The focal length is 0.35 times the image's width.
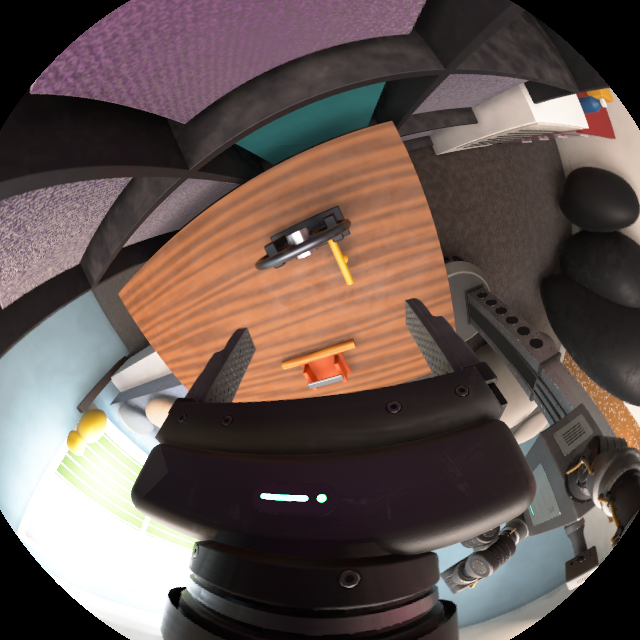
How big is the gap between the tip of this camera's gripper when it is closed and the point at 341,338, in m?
0.457

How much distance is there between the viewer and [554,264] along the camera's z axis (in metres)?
1.081

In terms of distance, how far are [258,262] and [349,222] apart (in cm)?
15.9

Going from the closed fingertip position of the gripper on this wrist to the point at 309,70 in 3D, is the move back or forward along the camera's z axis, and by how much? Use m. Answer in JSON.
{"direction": "forward", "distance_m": 0.018}

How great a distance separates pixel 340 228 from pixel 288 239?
0.099 m

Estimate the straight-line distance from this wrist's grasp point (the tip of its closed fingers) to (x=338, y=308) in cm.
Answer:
41.2

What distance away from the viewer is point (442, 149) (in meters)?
0.823

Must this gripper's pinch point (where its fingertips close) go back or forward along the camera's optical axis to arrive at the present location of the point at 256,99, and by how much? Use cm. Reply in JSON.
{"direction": "forward", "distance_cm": 4.5}

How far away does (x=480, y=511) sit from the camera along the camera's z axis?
0.023 meters

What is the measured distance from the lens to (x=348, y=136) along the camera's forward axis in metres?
0.361

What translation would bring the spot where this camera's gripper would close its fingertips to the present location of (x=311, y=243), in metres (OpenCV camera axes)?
(-0.015, -0.108, 0.140)

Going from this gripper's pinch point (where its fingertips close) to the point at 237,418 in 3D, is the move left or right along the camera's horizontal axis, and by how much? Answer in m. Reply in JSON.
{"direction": "left", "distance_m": 0.030}

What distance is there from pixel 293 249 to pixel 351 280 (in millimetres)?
207

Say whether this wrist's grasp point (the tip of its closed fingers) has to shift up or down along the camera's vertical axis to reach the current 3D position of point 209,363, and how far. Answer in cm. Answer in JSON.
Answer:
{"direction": "down", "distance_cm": 2.1}

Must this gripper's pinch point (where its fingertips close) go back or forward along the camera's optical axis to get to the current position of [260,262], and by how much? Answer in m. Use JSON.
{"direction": "forward", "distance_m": 0.179}

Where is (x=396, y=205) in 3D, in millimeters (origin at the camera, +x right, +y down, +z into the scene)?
(168, -251, 428)

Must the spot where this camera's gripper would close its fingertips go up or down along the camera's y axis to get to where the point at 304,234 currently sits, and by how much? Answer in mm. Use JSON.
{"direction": "up", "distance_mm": 146}

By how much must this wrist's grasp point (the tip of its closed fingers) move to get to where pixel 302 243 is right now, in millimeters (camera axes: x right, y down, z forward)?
(-28, -109, 140)

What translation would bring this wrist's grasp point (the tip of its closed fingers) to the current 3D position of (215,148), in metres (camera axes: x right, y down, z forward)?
(-0.157, -0.256, 0.083)

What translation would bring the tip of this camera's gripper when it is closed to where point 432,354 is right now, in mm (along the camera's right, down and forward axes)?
(51, 13, -54)
